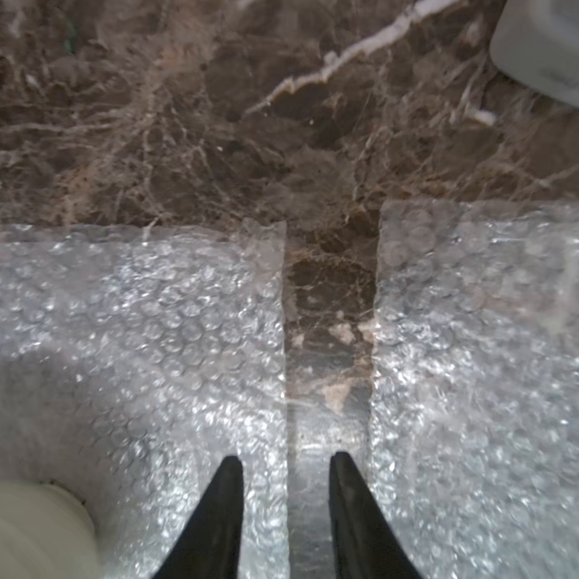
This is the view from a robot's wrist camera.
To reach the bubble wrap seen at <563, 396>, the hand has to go right.
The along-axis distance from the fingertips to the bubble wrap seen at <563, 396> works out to 1.3 in.
